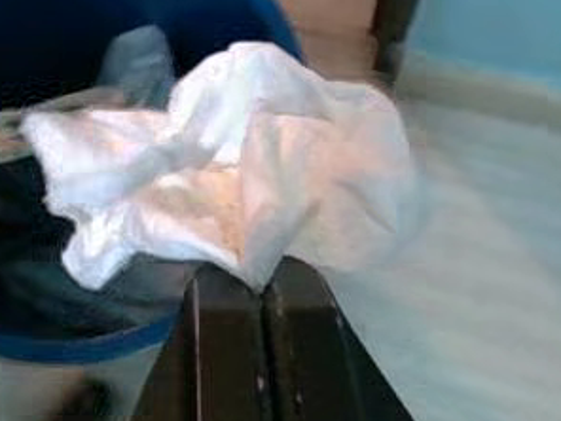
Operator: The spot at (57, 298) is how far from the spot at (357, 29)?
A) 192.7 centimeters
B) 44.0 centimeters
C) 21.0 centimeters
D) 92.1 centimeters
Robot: B
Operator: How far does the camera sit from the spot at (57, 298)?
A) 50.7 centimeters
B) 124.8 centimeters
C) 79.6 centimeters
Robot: A
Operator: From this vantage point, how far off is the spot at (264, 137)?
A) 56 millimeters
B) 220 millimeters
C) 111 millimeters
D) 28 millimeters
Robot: C
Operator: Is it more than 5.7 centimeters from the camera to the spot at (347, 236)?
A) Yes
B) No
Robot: A
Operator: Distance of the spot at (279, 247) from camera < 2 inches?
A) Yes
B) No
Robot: B
